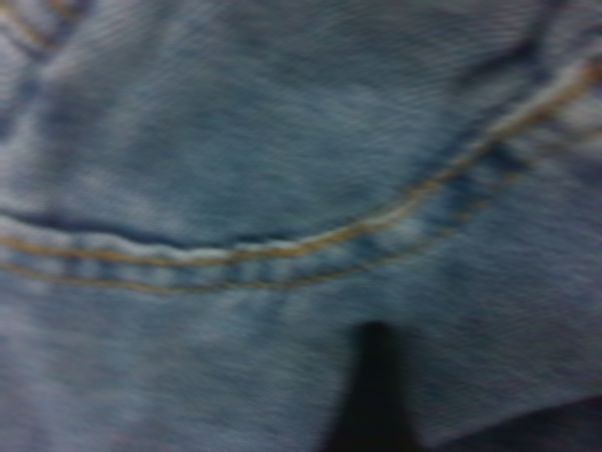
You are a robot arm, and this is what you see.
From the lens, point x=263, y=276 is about 4.9 inches away.
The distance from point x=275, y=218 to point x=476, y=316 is 1.8 inches.
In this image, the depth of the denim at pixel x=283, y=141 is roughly 4.6 inches.
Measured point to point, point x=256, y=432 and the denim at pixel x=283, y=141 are 2.6 inches apart.
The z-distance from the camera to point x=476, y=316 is 4.5 inches.
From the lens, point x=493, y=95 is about 4.4 inches away.
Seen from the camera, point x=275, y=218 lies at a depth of 4.8 inches.
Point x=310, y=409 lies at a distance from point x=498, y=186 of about 2.5 inches.
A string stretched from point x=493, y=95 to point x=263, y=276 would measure 2.3 inches.
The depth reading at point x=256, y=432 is 5.2 inches.
